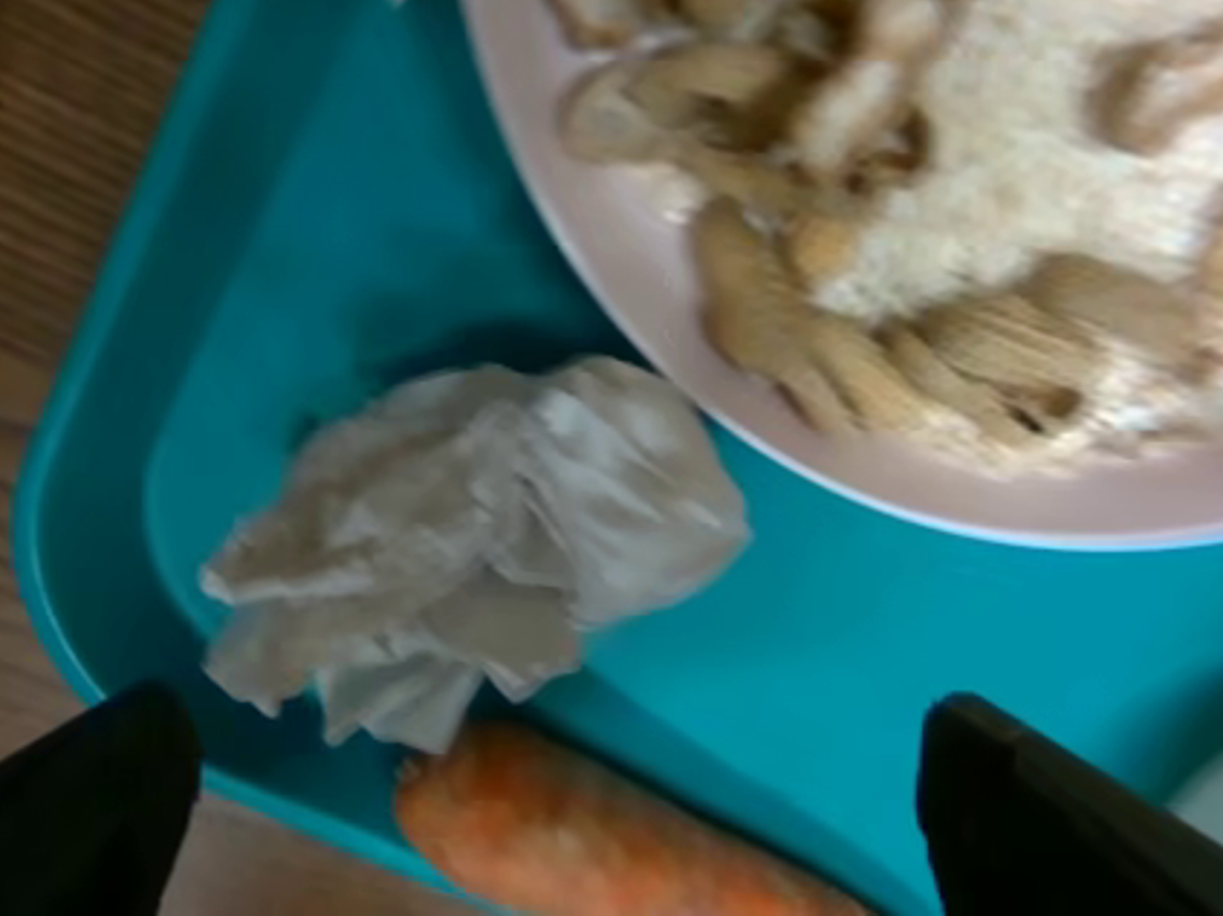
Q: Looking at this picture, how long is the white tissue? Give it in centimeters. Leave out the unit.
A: 7.2
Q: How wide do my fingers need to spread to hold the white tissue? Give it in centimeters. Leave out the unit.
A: 4.4
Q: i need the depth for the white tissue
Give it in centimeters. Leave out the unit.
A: 12.1
